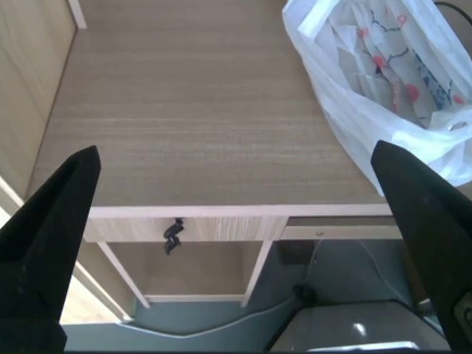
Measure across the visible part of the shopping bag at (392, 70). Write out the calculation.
Real size ≈ 17.8 cm
Endpoints: (324, 112), (455, 33)
Apparent size = √((455 - 324)² + (112 - 33)²) = 153 px
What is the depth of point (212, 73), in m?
0.518
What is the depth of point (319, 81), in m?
0.423
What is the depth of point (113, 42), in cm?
55.4
